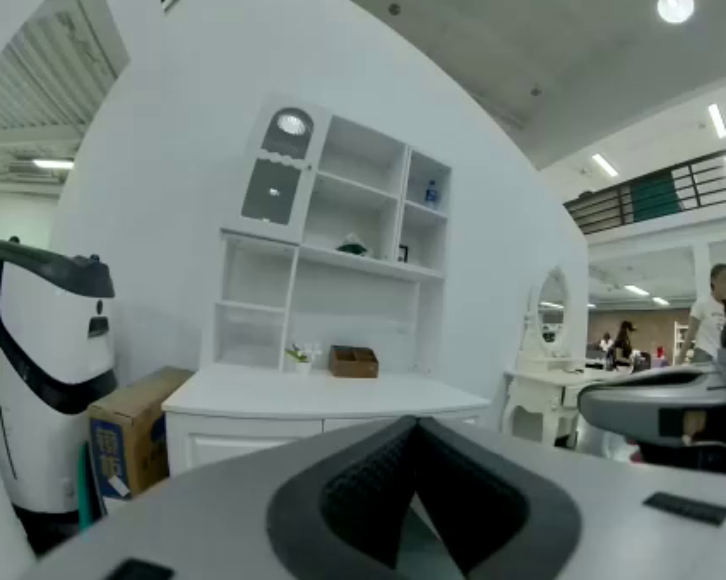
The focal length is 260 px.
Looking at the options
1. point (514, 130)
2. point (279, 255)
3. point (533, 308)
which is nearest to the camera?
point (279, 255)

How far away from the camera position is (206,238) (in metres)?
1.15

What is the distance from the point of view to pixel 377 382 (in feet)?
3.40

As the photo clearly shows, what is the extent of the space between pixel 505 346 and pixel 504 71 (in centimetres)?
484.2

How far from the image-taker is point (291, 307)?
1.25 m

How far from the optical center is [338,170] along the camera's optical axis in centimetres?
130.3

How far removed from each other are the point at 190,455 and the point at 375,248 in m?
1.14

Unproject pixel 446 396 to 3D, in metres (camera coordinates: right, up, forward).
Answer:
(0.306, -0.406, 0.900)

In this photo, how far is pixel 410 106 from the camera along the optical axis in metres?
1.50

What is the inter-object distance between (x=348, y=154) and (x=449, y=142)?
0.76m

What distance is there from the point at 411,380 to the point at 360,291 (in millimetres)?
519

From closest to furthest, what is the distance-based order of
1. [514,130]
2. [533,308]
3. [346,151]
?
[346,151]
[533,308]
[514,130]

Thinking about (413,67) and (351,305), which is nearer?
(351,305)

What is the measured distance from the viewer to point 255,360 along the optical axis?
114.8 centimetres

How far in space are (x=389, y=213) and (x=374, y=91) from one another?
0.92 metres

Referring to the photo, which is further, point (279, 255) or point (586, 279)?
point (586, 279)

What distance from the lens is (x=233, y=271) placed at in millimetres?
1160

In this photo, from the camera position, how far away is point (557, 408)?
1.17 m

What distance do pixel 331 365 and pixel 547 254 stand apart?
188.6 centimetres

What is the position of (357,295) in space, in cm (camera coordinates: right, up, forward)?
(-3.2, -2.6, 134.1)

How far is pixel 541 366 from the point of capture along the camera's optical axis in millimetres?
1556

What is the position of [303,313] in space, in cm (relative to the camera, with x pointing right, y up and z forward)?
(-28.7, -11.5, 126.0)

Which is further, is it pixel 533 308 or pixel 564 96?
pixel 564 96
